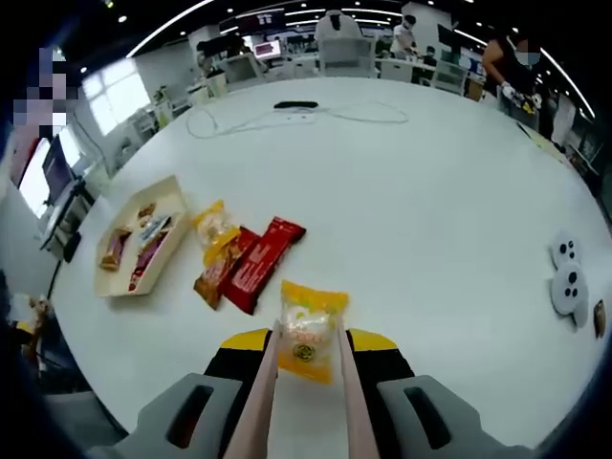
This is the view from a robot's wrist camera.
What's the camera-distance offset of the surface at (386, 217) beyond the surface at (463, 318)? (in m) A rough figure will do.
0.07
Estimate the distance that separates the white table @ (429, 191) and the surface at (202, 295). (in m) A rough figure will do.
0.28
Please tell me the depth of the white table @ (429, 191) as seen from the camera. (in m) A rough figure will do.
0.22
Is the surface at (201, 359) more than 0.06 metres from where the picture was taken?
Yep
distance from camera to the surface at (170, 264)? (in m) A rough figure will do.
0.20
